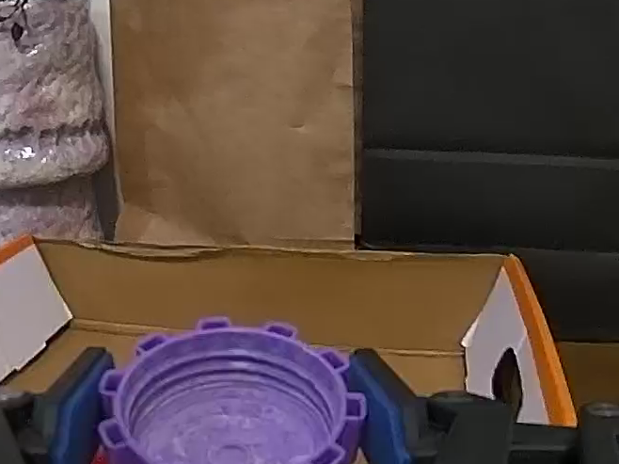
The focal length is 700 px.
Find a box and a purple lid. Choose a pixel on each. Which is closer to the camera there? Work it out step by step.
Box: pixel (11, 319), depth ≈ 43.5 cm
Purple lid: pixel (230, 425), depth ≈ 12.9 cm
Compare the depths: 12.9 < 43.5
Closer: purple lid
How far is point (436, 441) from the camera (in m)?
0.10
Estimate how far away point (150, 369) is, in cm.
13.5
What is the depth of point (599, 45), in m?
0.40
